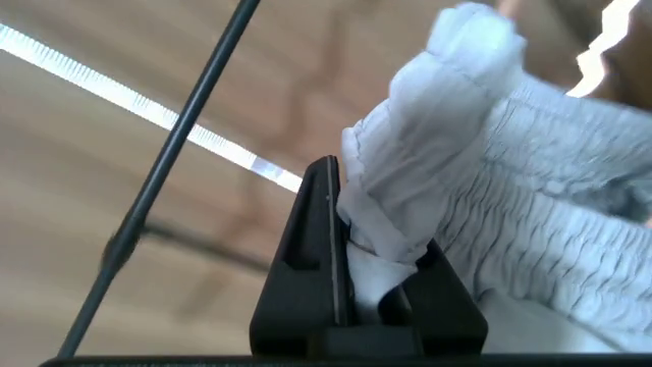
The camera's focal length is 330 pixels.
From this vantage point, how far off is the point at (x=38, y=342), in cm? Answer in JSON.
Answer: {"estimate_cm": 68.2}
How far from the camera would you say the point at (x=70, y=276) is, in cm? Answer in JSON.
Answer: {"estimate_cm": 66.6}
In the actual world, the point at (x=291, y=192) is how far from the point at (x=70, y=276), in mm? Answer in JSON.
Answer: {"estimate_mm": 486}
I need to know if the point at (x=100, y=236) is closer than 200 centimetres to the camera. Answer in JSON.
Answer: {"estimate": true}
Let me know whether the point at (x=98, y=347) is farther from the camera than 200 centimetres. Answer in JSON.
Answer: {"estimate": false}
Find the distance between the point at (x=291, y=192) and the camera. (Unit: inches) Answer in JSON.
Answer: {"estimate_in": 32.1}
